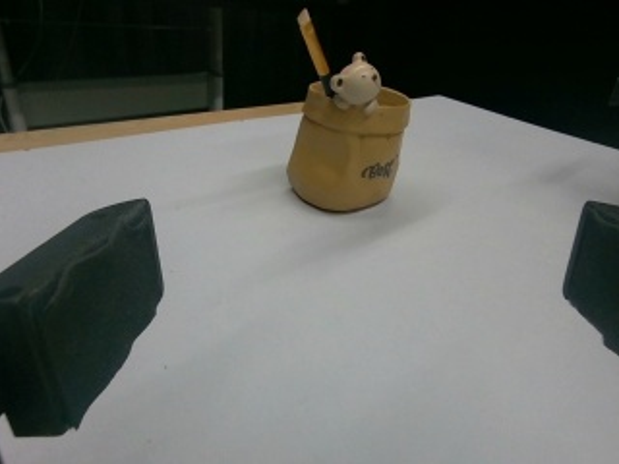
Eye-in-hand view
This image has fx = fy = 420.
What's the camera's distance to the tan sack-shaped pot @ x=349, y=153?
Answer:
280 mm
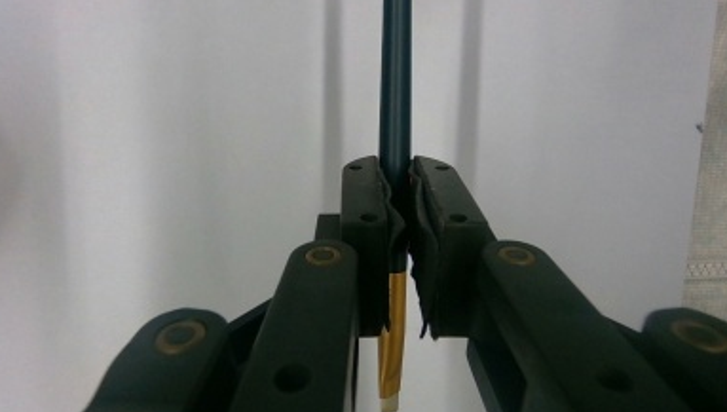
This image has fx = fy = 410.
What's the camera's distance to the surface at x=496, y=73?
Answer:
161 mm
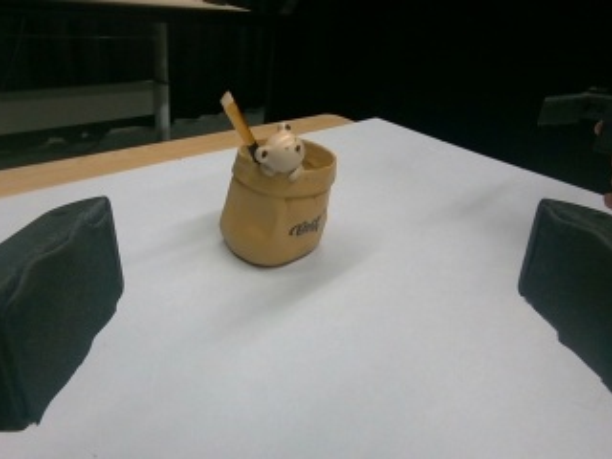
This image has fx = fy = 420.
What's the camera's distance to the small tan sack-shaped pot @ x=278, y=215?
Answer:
290 mm
